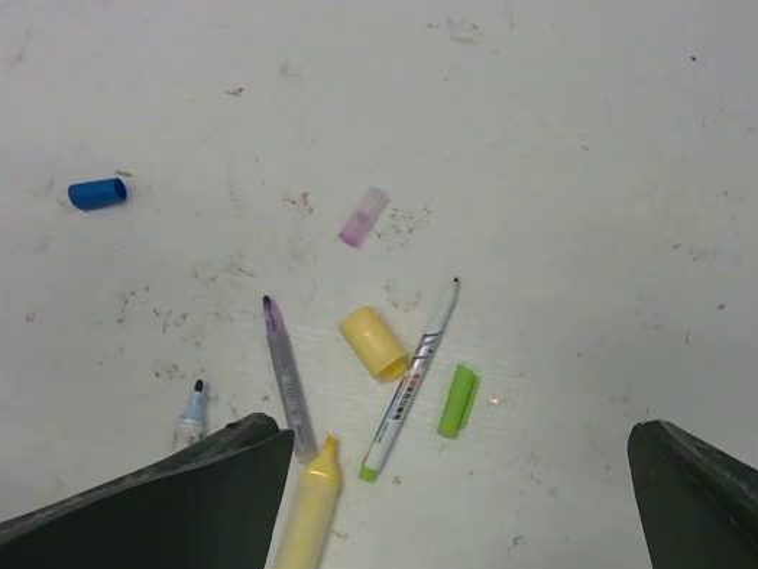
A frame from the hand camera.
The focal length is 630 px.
If the picture were rotated 90 degrees clockwise, would the purple pen @ (275,329) appear below or above the blue cap @ (96,194)? Answer in JSON.
Answer:
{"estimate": "below"}
If the image were wrongly displayed as its mirror image, which way would one look from the purple pen @ (275,329) to find the white pen @ (402,398), right or left? Answer in JSON.
Answer:
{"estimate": "left"}
Is it wrong to say the blue cap @ (96,194) isn't to the left of the yellow cap @ (363,329)? Answer in JSON.
Answer:
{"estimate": "yes"}
